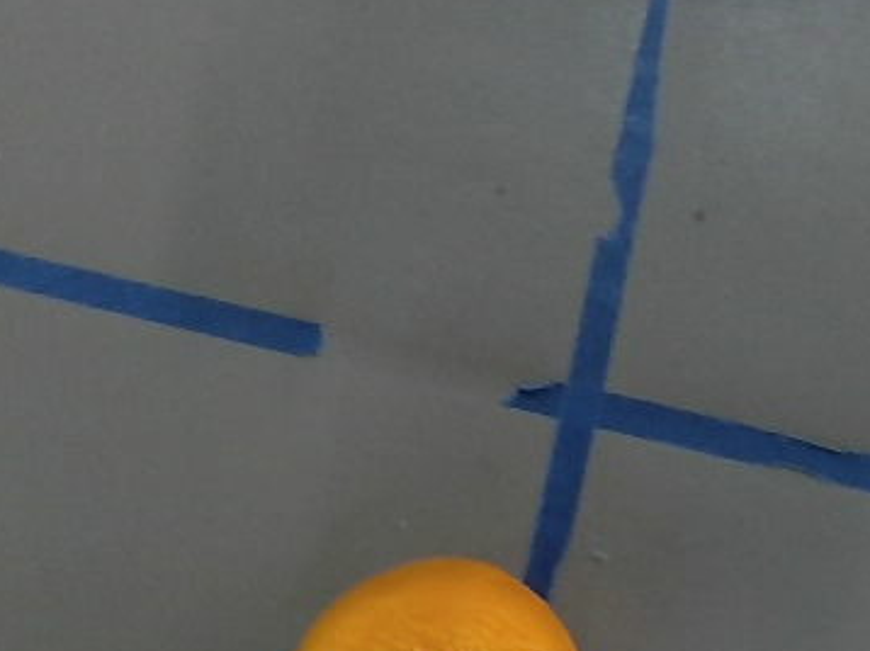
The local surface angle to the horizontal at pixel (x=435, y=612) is 50 degrees.
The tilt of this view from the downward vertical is 7 degrees.
